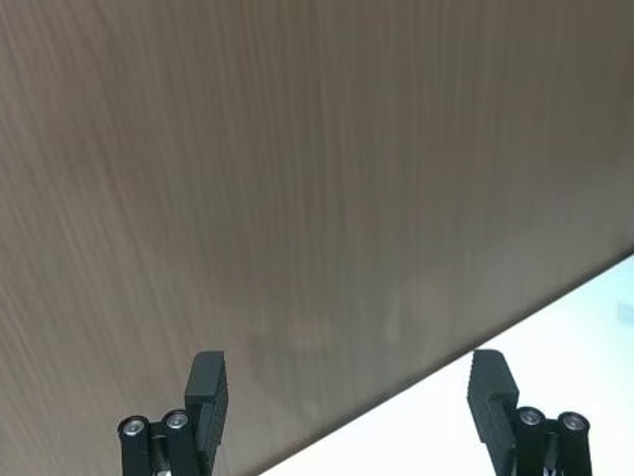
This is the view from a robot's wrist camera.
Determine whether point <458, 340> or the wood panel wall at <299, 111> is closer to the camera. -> the wood panel wall at <299, 111>
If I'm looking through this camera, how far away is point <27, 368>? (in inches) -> about 11.1in
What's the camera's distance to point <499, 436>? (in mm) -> about 154mm
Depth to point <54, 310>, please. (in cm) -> about 27.7cm
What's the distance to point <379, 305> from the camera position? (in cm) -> about 40.7cm
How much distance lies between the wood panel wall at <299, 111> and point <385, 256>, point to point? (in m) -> about 0.125m
